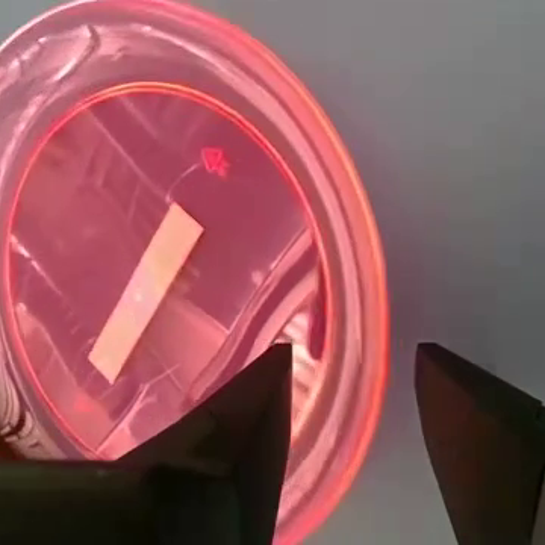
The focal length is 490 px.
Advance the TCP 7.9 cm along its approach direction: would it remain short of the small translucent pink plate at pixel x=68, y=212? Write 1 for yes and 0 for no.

0

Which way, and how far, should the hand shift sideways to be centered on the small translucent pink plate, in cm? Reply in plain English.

8.4 cm to the left to line up with the small translucent pink plate.

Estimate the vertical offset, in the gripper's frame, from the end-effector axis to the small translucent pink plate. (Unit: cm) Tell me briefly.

Jog 2.3 cm up.

